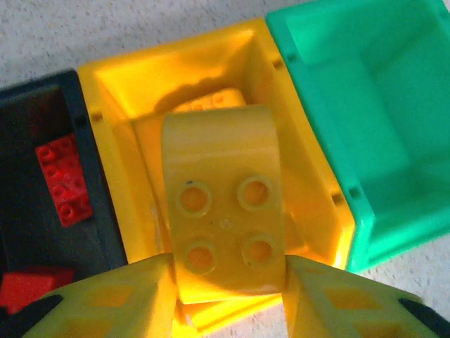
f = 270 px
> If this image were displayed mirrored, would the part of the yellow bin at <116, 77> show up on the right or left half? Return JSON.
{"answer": "right"}
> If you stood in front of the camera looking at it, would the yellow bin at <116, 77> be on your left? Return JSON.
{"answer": "no"}
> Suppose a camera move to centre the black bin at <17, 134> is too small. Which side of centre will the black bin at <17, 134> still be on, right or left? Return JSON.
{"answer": "left"}
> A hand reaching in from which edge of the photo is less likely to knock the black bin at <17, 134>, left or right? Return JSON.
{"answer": "right"}
